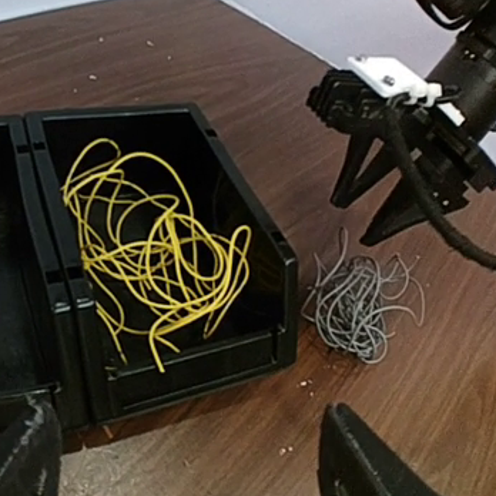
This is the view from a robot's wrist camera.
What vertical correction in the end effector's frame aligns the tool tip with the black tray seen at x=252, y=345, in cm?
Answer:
Down: 9.5 cm.
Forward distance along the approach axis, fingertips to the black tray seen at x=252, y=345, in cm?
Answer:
About 12.5 cm.
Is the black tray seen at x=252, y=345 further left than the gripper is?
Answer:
Nope.
